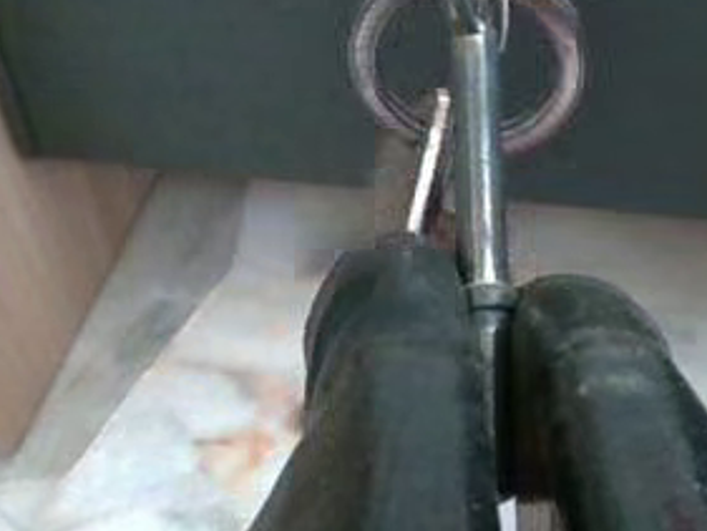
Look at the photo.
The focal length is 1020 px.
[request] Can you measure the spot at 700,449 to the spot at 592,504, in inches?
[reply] 0.3 inches
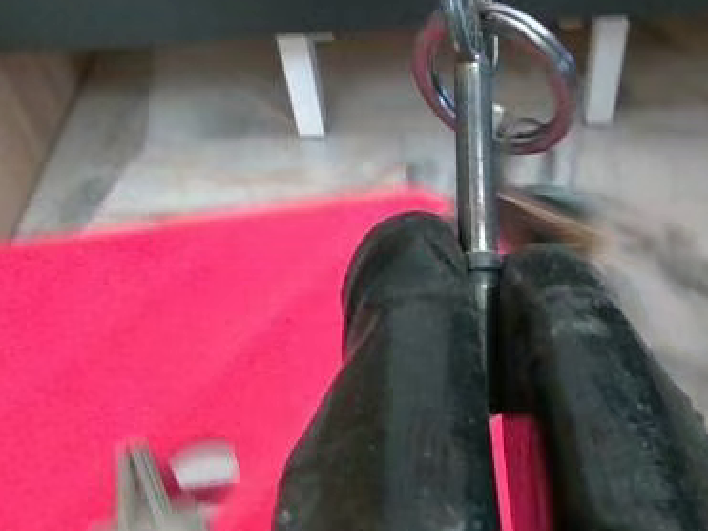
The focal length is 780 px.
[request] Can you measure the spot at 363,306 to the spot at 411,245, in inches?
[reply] 0.4 inches
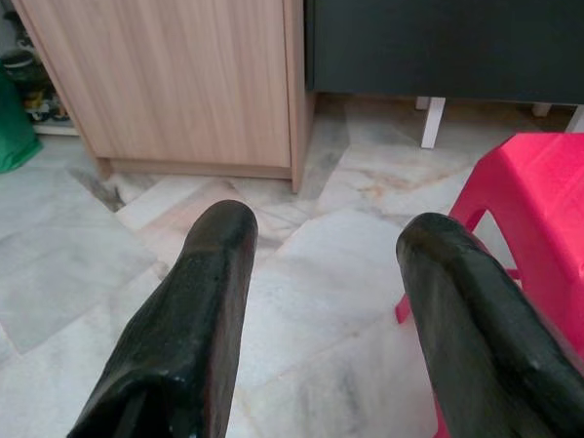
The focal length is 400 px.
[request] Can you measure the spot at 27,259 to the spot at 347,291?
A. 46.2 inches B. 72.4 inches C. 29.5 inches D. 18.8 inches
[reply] C
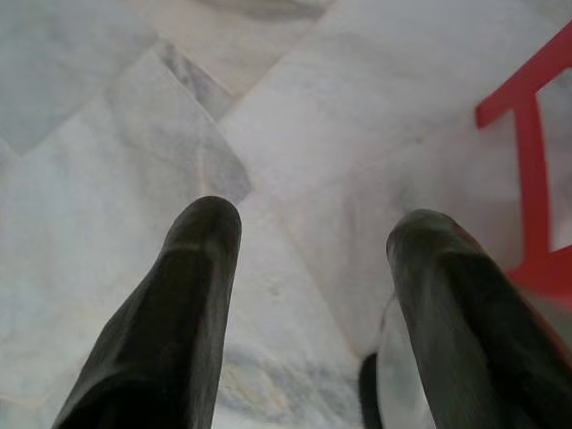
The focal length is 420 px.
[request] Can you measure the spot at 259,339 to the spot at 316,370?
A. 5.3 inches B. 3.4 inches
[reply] B
